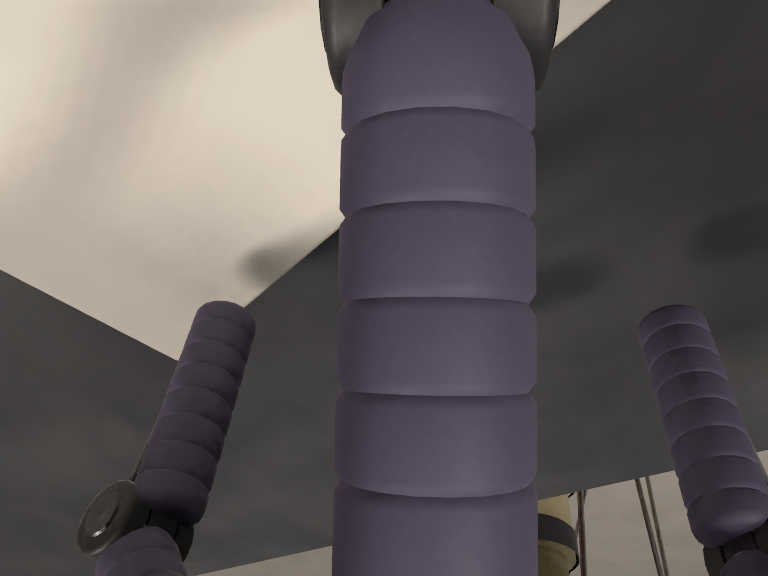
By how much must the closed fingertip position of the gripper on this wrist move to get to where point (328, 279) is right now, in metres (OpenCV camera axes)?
(-0.026, 0.010, 0.044)

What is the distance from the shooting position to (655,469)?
0.23 meters

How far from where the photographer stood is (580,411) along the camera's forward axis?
21.1 centimetres

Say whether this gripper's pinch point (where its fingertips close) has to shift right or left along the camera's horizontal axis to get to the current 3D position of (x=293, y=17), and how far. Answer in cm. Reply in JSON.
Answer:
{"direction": "left", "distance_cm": 2.7}

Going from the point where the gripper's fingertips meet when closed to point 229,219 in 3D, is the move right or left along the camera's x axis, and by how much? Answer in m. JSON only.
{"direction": "left", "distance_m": 0.046}

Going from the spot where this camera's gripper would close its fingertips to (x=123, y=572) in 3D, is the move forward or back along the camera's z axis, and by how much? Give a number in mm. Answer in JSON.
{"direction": "back", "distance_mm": 22}

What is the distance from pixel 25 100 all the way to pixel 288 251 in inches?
2.41

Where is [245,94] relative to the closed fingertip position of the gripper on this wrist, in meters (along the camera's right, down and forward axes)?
(-0.038, -0.024, -0.002)

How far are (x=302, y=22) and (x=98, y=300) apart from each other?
96 mm

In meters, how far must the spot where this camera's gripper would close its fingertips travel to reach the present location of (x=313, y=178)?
0.03

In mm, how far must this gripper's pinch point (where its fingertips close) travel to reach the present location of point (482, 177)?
90

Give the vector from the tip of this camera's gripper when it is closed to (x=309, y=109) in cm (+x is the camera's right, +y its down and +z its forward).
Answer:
(-2.6, -2.2, -0.1)

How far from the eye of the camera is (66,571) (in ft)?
1.12

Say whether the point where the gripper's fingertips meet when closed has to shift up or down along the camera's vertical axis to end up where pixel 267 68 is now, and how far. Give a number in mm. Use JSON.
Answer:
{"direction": "up", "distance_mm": 28}

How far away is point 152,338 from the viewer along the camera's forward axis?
186 mm

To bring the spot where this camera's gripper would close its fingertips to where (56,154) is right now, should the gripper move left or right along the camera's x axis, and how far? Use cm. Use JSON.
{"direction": "left", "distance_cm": 8.0}

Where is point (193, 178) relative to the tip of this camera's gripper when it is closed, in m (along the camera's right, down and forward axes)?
(-0.052, -0.011, 0.013)

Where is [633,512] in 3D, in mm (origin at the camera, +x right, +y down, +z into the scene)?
(767, 690, 2099)

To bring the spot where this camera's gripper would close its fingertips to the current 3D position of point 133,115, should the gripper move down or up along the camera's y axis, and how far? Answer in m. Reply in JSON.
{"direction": "up", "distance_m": 0.022}
